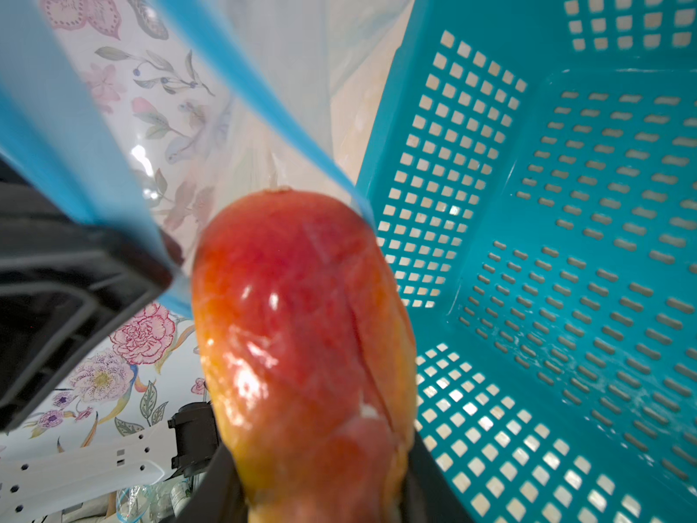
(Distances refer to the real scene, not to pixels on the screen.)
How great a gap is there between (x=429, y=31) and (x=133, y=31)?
64.7 cm

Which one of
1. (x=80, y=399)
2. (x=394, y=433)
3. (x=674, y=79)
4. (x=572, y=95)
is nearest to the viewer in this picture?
(x=394, y=433)

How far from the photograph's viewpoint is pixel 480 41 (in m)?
0.17

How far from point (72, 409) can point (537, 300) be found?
2.772 ft

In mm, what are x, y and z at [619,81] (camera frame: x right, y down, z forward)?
(158, -98, 175)

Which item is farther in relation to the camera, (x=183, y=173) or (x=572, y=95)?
(x=183, y=173)

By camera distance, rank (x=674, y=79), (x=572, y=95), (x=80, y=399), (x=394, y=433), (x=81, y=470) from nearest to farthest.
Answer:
(x=394, y=433) → (x=674, y=79) → (x=572, y=95) → (x=81, y=470) → (x=80, y=399)

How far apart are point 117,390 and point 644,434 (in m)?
0.84

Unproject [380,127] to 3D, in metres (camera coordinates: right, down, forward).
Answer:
(0.019, -0.077, 0.178)

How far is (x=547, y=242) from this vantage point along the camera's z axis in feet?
0.67

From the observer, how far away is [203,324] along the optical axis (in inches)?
2.52

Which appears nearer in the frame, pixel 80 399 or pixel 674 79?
pixel 674 79

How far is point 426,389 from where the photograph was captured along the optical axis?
0.21 m

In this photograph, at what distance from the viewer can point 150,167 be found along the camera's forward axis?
0.58 metres

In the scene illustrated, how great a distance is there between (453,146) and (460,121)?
1.5 centimetres

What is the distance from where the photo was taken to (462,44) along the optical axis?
0.17 metres

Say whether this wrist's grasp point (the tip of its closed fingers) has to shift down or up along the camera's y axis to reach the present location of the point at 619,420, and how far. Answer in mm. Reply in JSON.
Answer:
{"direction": "down", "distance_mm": 37}

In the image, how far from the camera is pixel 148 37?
53.4cm

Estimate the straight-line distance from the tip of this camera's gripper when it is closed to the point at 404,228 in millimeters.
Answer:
139

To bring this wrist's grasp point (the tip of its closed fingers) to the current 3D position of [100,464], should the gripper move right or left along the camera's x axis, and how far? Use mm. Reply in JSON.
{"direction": "left", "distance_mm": 301}

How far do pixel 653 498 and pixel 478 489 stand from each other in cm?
8.7

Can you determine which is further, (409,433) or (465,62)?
(465,62)

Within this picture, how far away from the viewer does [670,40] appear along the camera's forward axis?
0.490 ft

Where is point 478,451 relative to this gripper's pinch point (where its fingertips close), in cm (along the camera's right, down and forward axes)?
(8.0, 5.7, 8.4)

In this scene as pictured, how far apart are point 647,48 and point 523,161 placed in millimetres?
74

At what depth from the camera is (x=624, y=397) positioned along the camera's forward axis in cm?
17.5

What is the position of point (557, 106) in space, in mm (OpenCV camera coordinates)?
(138, -96, 198)
